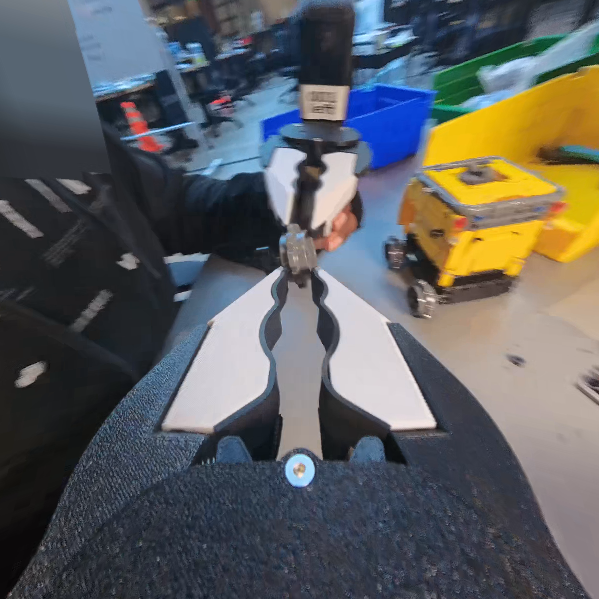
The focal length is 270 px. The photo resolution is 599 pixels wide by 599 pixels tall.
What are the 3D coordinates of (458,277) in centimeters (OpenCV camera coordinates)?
(15.4, -2.1, 25.8)

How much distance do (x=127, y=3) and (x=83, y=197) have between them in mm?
2882

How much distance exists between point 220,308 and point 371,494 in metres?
0.32

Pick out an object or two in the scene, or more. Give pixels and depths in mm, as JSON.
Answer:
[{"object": "yellow brick-built vehicle", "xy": [475, 226], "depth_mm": 214}, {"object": "blue bin", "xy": [392, 121], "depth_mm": 470}, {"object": "wheel", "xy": [296, 250], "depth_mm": 146}]

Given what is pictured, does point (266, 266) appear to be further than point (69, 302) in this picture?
Yes

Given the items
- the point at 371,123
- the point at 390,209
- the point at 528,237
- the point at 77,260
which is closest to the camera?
the point at 528,237

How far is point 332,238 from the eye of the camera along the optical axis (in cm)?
26.0

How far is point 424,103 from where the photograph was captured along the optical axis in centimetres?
46.4

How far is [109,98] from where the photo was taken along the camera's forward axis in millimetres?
2540

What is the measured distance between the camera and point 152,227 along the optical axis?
36.9cm

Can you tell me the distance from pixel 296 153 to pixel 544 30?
4.36m

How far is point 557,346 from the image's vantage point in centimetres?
22.3

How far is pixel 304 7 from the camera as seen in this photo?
0.19 m

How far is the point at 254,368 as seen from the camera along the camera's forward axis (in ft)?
0.26

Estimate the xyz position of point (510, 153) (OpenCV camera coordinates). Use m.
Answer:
(0.328, -0.227, 0.409)

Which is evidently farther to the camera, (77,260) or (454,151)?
(454,151)

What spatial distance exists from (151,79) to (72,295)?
3.19m

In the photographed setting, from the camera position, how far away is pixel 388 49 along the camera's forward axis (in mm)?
1727
